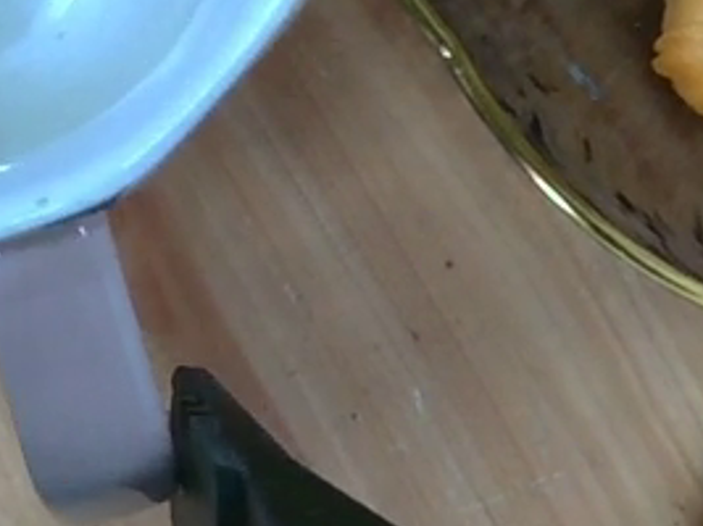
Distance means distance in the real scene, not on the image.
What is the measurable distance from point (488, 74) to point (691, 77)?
1.43 inches

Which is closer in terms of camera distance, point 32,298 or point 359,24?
point 32,298

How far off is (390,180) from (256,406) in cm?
5.0

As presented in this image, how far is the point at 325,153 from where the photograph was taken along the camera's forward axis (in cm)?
21.6

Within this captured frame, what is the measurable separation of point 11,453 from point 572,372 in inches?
4.26

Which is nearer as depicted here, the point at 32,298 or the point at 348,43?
the point at 32,298

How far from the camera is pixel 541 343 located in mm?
231

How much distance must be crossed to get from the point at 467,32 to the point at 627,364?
7.4cm

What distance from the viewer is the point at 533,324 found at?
23.0 centimetres

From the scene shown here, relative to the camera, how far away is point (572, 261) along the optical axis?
23.0 cm

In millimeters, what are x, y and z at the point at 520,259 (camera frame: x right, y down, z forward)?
(30, -1, 227)

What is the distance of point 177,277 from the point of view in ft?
0.694

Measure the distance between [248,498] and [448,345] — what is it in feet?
0.425

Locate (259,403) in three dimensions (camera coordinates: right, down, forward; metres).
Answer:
(-0.018, 0.027, 0.219)

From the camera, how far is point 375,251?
220 mm

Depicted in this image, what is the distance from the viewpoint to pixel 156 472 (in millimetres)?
123

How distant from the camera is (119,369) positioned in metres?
0.120

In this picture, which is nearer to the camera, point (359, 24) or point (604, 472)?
point (359, 24)

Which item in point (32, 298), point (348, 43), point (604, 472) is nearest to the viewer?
point (32, 298)

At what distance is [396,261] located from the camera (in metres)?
0.221

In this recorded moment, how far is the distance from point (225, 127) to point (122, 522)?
0.078 m

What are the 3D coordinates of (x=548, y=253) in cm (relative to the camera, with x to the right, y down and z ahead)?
(3.5, -0.2, 22.8)

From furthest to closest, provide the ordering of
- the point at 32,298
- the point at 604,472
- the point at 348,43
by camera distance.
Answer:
1. the point at 604,472
2. the point at 348,43
3. the point at 32,298
